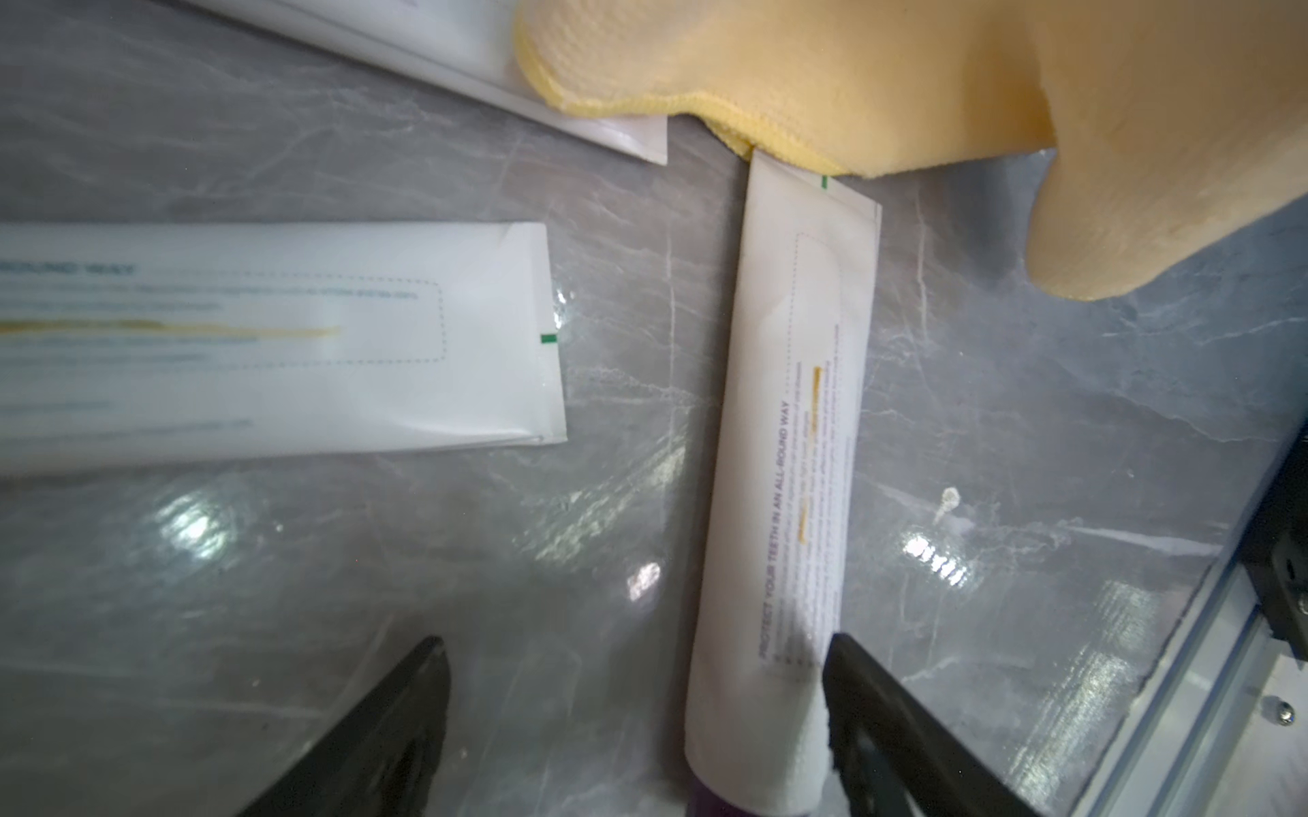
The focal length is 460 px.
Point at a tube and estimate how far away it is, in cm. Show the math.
Location: (785, 460)
Edge pixels: (714, 481), (851, 494)
Span in the image = sqrt((851 - 714)**2 + (494 - 481)**2) = 138 px
Real span ~ 3.6 cm
Depth = focal length * real span / span in the image = 460 * 3.6 / 138 = 12.0 cm
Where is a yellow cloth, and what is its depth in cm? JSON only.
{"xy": [920, 86], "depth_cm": 11.7}
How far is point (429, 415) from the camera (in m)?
0.09
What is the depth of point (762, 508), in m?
0.11
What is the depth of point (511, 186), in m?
0.11
